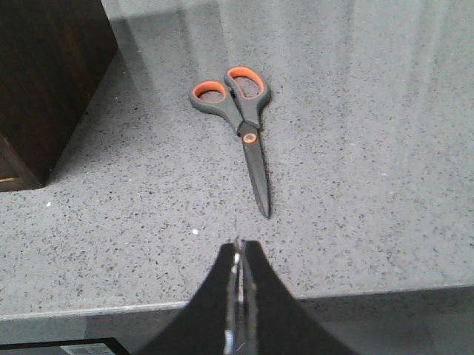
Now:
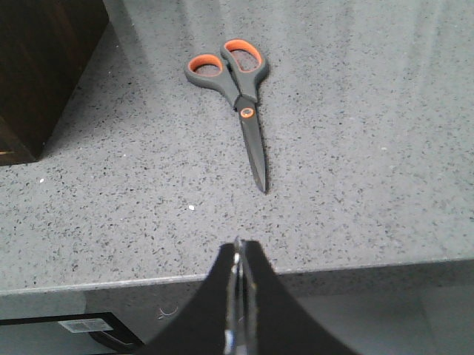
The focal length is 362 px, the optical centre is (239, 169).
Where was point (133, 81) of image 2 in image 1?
[139, 107]
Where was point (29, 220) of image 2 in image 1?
[35, 244]
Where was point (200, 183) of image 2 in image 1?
[204, 207]
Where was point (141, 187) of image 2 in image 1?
[146, 211]
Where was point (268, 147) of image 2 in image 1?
[270, 172]
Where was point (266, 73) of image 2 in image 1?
[269, 99]
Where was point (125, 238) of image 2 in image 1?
[130, 263]
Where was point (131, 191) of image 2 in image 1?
[136, 215]
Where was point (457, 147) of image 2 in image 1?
[456, 173]
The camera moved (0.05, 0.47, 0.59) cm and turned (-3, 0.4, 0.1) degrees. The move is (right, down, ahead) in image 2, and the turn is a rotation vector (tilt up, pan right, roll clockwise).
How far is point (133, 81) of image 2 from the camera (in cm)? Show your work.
In image 1: (139, 107)
Lens distortion: small
Corrected for the turn = (139, 107) rotated by (3, -0.4, -0.1) degrees = (135, 87)
Shift in y = 87 - 81 = 6 px, too small to triangulate
Depth ≈ 37.1 cm
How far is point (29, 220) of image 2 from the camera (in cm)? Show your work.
In image 1: (35, 244)
Lens distortion: small
Corrected for the turn = (35, 244) rotated by (3, -0.4, -0.1) degrees = (34, 225)
Shift in x = 34 - 29 = 5 px, too small to triangulate
Depth ≈ 26.8 cm
